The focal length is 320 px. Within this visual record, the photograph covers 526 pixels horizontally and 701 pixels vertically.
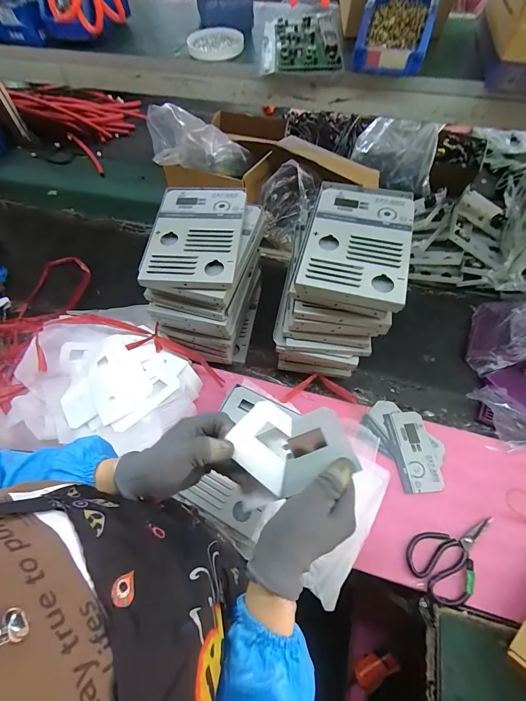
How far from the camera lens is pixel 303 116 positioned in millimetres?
1120

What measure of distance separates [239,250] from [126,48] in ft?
1.70

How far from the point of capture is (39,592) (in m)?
0.17

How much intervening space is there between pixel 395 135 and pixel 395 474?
3.228 ft

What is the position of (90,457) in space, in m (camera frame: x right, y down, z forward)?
(-0.199, 0.123, 0.356)

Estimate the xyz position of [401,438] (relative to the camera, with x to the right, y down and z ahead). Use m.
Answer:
(0.266, 0.172, 0.628)

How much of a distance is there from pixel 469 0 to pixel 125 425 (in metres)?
1.89

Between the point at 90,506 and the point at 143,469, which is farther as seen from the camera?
the point at 143,469

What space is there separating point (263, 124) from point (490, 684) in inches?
53.85

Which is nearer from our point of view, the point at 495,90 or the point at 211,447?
the point at 211,447

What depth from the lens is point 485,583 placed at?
1.686 ft

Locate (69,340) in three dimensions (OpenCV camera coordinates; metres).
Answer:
(-0.434, -0.023, 0.692)

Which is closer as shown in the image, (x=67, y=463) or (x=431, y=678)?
(x=67, y=463)

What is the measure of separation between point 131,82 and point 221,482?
2.661 feet

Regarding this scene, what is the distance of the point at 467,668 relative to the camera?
47.3cm

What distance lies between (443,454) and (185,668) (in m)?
0.56

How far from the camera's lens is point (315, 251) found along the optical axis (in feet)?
1.61

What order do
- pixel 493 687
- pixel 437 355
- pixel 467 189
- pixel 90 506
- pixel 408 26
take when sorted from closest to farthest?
pixel 90 506, pixel 493 687, pixel 408 26, pixel 437 355, pixel 467 189

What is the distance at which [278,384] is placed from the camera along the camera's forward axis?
26.88 inches

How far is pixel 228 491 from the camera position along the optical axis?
518mm

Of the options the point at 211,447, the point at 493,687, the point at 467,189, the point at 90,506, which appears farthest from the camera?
the point at 467,189

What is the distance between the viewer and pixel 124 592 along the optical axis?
0.692 ft

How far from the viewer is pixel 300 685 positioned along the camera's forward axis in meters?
0.27
